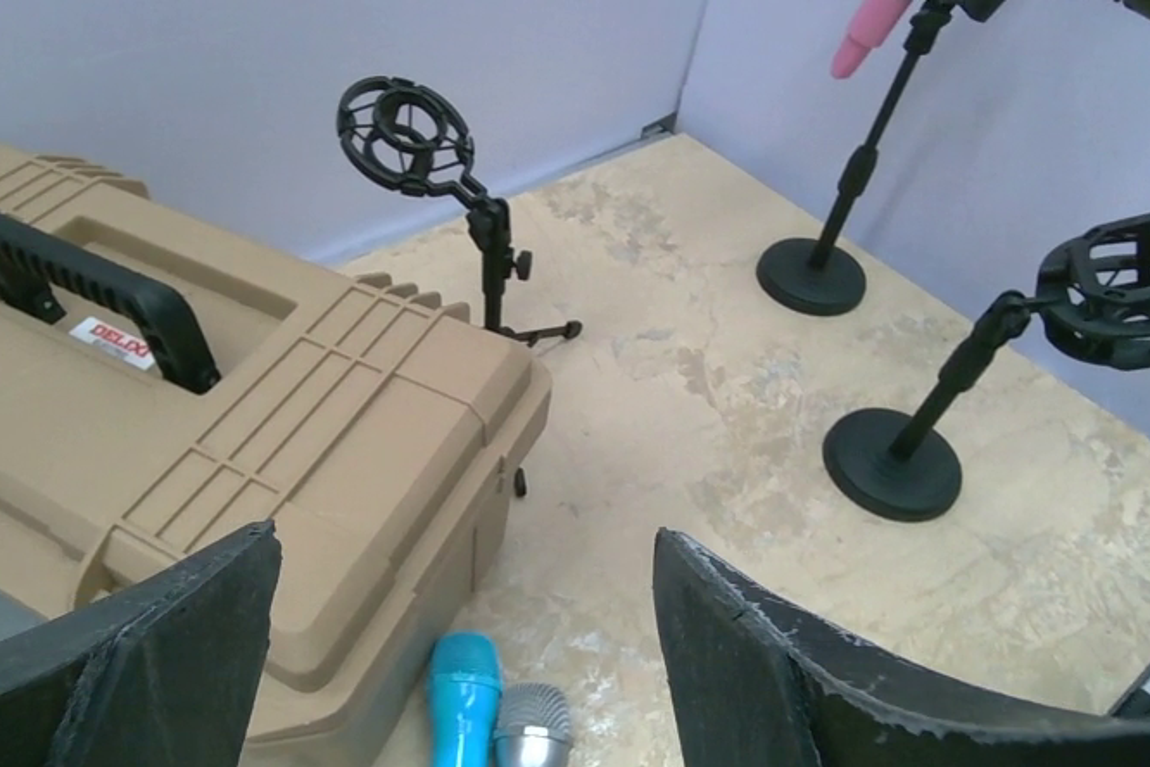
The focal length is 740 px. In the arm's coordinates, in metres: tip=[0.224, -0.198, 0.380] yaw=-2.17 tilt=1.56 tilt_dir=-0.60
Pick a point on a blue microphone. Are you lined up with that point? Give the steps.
Blue microphone: at (463, 726)
Spot straight below the gripper: below the image
Offset right in the image ≈ -0.011 m
Offset up in the image ≈ 0.075 m
Image right, in the arm's axes = (cos(yaw), sin(yaw)) = (cos(-2.17), sin(-2.17)) = (-0.564, -0.826)
Image up, in the arm's axes = (-sin(yaw), cos(yaw)) = (0.826, -0.564)
Move = offset right × image right + offset up × image up = -0.011 × (-0.564, -0.826) + 0.075 × (0.826, -0.564) = (0.068, -0.033) m
New position = tip + move = (0.224, -0.198) + (0.068, -0.033) = (0.292, -0.231) m
Length of the move = √(0.068² + (-0.033)²) = 0.076 m
Lined up (within 0.02 m)? 0.076 ≥ 0.02, so no
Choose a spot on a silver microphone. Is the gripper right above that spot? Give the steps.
Silver microphone: at (536, 743)
Spot straight below the gripper: below the image
Offset right in the image ≈ 0.031 m
Offset up in the image ≈ 0.064 m
Image right, in the arm's axes = (cos(yaw), sin(yaw)) = (cos(-2.17), sin(-2.17)) = (-0.564, -0.826)
Image up, in the arm's axes = (-sin(yaw), cos(yaw)) = (0.826, -0.564)
Move = offset right × image right + offset up × image up = 0.031 × (-0.564, -0.826) + 0.064 × (0.826, -0.564) = (0.035, -0.062) m
New position = tip + move = (0.224, -0.198) + (0.035, -0.062) = (0.259, -0.260) m
Length of the move = √(0.035² + (-0.062)²) = 0.071 m
Lined up (within 0.02 m)? 0.071 ≥ 0.02, so no
